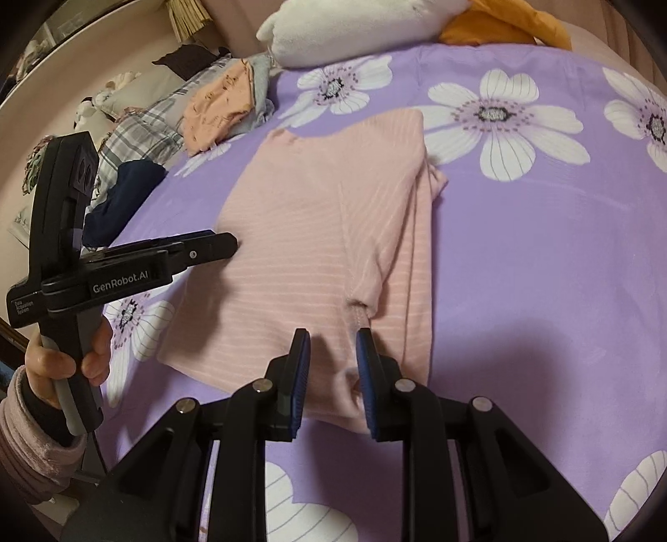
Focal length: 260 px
Input: Which is farther out, the plaid cloth located at x=141, y=129 or point x=380, y=433?
Output: plaid cloth located at x=141, y=129
Input: please estimate depth for point x=398, y=58
Give it in millimeters.
Output: 304
Input: Estimate depth: point x=257, y=298. Give it in millimeters.
Output: 150
Input: Tell me which of point x=309, y=83 and point x=533, y=196 sits nearer to the lens.
Output: point x=533, y=196
Input: which is deeper point x=454, y=261 or point x=346, y=462
Output: point x=454, y=261
Input: What's the 3D distance point x=533, y=196 to the plaid cloth located at x=141, y=129 (millimeters)?
Output: 1205
Input: Using depth, how far is point x=309, y=83 from point x=380, y=433 (millimeters)?
Output: 574
